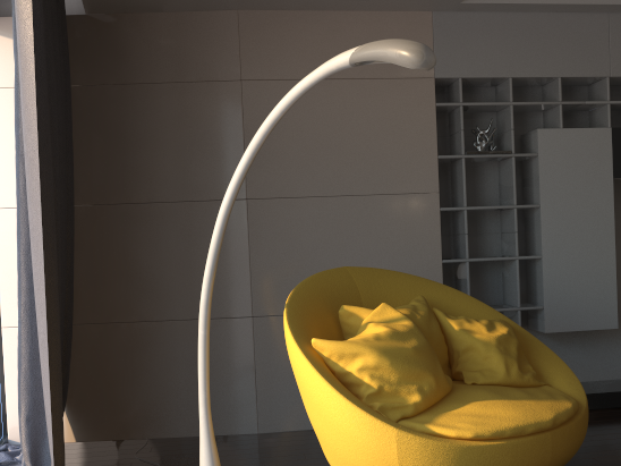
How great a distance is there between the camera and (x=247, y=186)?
600 cm

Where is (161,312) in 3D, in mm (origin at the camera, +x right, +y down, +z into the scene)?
(-867, 472, 6041)

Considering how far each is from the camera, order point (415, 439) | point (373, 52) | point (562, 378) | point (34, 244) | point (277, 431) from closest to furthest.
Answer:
point (373, 52)
point (415, 439)
point (34, 244)
point (562, 378)
point (277, 431)

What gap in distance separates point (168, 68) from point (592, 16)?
8.59ft

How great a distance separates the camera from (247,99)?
19.7 ft

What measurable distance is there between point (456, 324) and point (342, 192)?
1680mm

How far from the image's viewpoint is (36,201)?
161 inches

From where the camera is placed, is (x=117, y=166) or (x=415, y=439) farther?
(x=117, y=166)

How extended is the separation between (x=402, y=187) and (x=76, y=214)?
1924mm

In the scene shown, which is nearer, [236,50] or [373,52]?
[373,52]

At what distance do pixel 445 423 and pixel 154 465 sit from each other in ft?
6.66

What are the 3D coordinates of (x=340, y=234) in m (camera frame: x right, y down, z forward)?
(0.18, 0.01, 6.03)

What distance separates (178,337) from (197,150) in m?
1.11

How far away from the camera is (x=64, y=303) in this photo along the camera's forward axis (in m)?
5.35

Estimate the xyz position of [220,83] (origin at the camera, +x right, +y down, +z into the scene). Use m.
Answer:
(-0.51, -0.87, 6.01)

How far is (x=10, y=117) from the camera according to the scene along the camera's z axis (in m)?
6.13

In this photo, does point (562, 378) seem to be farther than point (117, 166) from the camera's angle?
No

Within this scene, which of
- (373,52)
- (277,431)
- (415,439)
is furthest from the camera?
(277,431)

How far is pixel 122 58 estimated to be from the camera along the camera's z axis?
239 inches

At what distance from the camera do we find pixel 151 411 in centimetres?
604

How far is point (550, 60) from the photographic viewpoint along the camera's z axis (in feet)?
20.1

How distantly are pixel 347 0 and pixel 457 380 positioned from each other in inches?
94.8

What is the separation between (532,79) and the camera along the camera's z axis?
623cm
